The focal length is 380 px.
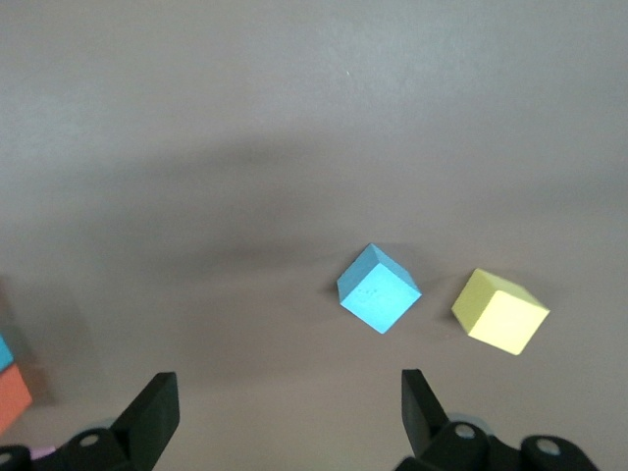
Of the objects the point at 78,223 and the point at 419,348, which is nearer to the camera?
the point at 78,223

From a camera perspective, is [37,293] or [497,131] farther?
[37,293]

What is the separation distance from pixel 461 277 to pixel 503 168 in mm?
131

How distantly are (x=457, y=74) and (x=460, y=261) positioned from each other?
0.663 feet

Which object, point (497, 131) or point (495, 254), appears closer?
point (497, 131)

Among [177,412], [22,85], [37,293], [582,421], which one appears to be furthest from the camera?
[582,421]

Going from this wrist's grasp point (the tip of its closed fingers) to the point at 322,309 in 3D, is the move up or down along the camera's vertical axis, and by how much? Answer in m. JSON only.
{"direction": "down", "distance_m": 0.028}

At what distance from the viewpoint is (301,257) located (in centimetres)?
43.6

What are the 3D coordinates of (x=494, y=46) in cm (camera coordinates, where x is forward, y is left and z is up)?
(36.5, -17.3, 18.5)

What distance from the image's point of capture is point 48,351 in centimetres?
47.9

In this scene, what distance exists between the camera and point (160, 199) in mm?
415

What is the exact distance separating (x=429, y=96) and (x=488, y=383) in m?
0.369

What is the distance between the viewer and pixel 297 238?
42.9 centimetres

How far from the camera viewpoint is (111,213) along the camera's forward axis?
1.379 ft

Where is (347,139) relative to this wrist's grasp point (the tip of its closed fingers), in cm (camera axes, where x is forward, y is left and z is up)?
(23.0, -4.3, 16.1)

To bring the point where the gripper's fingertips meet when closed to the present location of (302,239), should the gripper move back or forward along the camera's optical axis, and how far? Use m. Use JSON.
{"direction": "forward", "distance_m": 0.266}

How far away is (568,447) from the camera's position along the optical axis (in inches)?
3.69

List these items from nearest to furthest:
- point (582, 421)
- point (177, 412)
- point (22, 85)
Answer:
point (177, 412) → point (22, 85) → point (582, 421)

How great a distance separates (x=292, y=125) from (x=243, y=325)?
24.4 centimetres

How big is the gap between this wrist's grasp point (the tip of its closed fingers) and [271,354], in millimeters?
331

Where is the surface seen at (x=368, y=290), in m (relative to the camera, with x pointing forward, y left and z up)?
(0.388, -0.053, -0.055)

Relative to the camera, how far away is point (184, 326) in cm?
46.6

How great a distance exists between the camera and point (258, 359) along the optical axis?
1.580 ft

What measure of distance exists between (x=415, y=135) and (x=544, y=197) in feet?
0.527

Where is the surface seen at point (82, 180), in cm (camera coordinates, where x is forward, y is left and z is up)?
(40.8, 25.3, 6.2)

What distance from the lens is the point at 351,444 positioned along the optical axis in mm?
528

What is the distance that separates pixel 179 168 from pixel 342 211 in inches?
7.16
